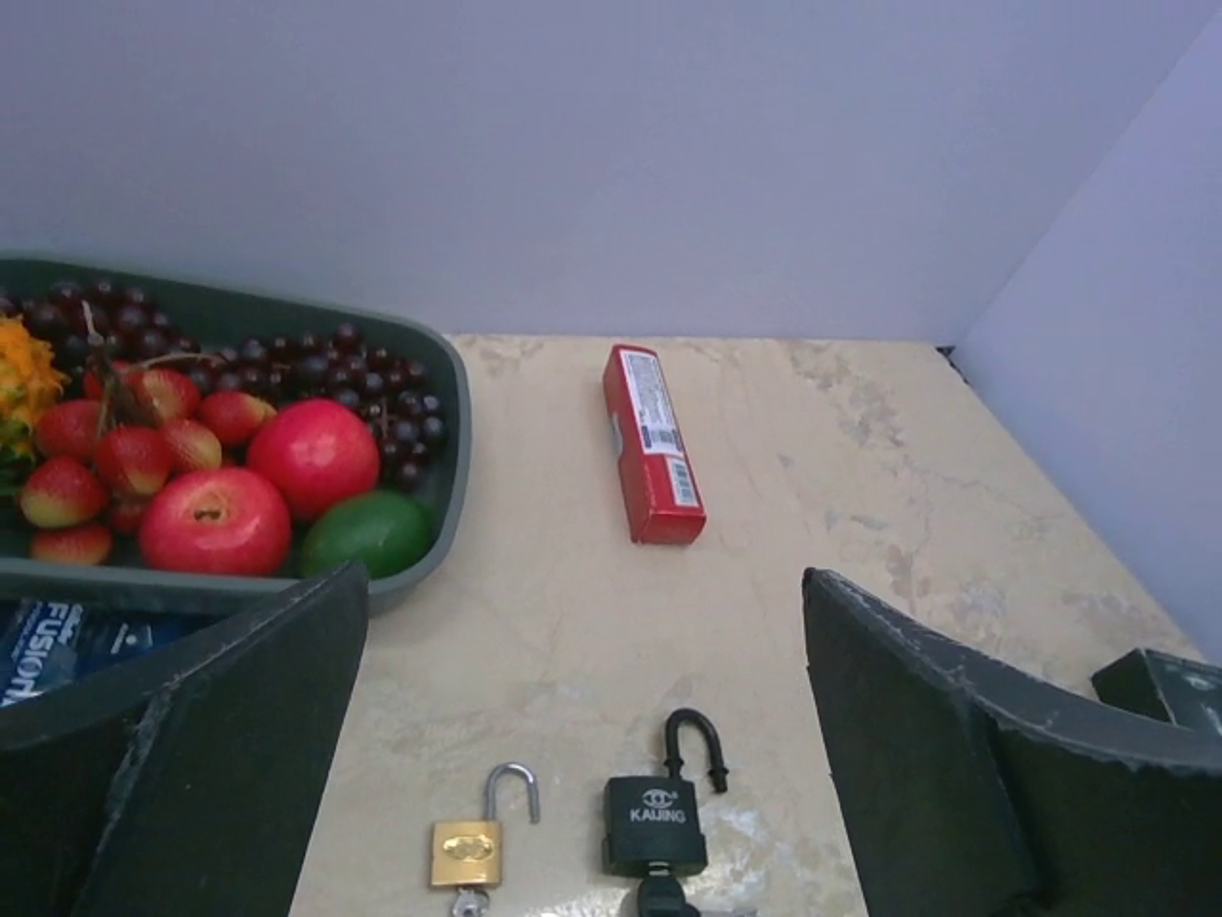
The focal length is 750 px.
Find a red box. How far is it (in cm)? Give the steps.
Position in the image: (650, 444)
Endpoints: (619, 451), (682, 438)
Apparent size = sqrt((682 - 619)^2 + (451 - 438)^2) = 64 px
True size ≈ 5.3 cm
Depth = focal length * true size / apparent size = 750 * 5.3 / 64 = 62.1 cm
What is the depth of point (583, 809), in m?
0.433
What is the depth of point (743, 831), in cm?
45.2
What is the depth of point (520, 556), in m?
0.541
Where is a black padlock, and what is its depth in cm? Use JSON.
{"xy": [653, 826], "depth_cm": 41.1}
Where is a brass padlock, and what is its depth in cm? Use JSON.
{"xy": [466, 851], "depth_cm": 39.2}
